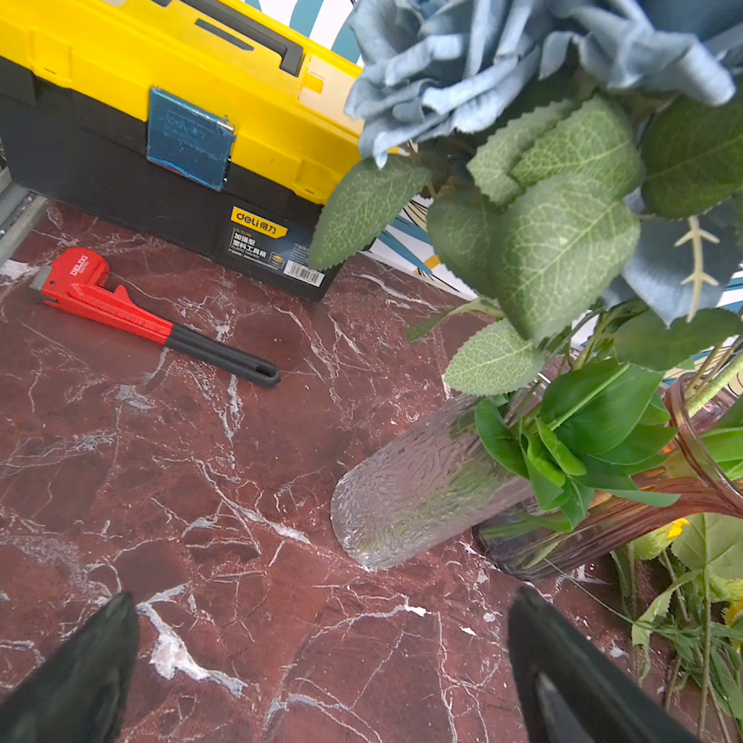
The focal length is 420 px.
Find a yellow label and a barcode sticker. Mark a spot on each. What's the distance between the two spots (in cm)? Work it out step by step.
Yellow label: at (240, 215), depth ~ 40.1 cm
Barcode sticker: at (294, 269), depth ~ 44.8 cm
Difference across the image ~ 6.2 cm
Depth difference = 44.8 - 40.1 = 4.7 cm
Distance = sqrt(difference across the image**2 + depth difference**2) = sqrt(6.2**2 + 4.7**2) = 7.8 cm
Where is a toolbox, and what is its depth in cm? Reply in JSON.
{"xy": [170, 117], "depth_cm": 32.4}
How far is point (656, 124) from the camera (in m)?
0.120
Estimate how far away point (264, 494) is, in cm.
35.6
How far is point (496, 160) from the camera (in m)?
0.122
